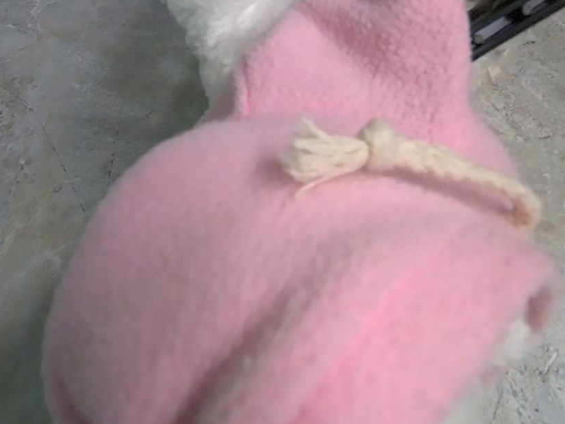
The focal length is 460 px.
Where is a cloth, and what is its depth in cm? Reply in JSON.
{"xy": [272, 331], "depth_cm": 6.0}
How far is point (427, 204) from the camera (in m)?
0.08
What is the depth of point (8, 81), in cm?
32.5
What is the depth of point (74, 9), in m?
0.36
